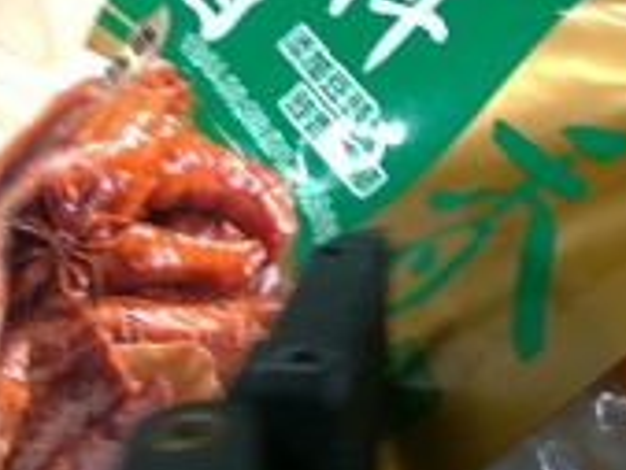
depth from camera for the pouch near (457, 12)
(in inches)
5.3 inches
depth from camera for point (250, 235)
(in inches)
6.0 inches
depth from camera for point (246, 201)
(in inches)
6.1 inches
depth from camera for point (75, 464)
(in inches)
5.6 inches
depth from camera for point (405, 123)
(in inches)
5.3 inches
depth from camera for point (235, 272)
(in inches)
6.0 inches
